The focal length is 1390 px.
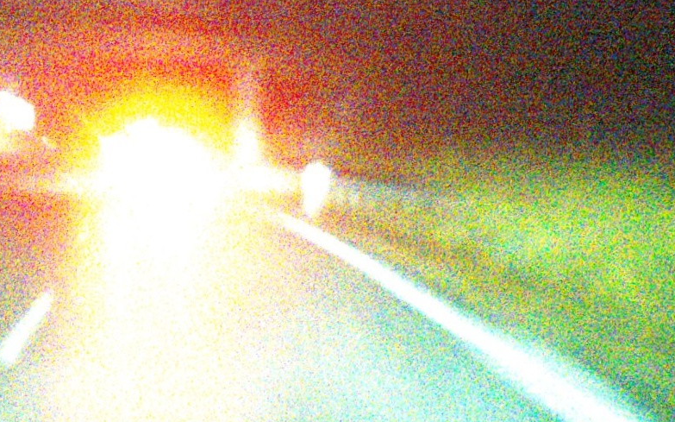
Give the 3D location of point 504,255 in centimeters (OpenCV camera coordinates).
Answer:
(245, 62, 2076)

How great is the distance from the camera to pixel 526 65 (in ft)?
109

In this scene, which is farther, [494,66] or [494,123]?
[494,66]

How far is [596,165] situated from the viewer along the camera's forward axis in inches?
949

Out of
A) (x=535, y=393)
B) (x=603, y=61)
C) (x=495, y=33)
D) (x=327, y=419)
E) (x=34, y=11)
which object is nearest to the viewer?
(x=327, y=419)

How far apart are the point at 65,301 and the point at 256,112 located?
4640 centimetres

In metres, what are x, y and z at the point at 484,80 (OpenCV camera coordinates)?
(3.67, -3.12, 35.30)

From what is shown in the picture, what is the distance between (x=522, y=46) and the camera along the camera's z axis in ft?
111

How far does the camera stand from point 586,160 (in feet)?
86.6

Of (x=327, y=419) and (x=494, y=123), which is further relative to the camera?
(x=494, y=123)

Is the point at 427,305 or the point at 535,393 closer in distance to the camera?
the point at 535,393

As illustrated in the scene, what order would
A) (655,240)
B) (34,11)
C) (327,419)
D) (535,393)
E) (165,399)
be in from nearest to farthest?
(327,419) < (165,399) < (535,393) < (655,240) < (34,11)

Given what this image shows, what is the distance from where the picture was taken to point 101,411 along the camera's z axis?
8135 millimetres

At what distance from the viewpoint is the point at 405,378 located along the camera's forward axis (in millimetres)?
9455

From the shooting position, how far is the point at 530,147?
30.6 metres

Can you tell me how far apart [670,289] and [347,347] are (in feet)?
20.2

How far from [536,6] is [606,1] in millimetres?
6501

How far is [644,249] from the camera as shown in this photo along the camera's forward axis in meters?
18.0

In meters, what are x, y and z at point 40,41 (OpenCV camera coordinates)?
(-10.78, -5.85, 49.87)

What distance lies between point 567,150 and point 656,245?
9.06 m

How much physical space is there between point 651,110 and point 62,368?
16.6 m

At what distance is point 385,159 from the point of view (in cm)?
4704

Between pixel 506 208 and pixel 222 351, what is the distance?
1482cm
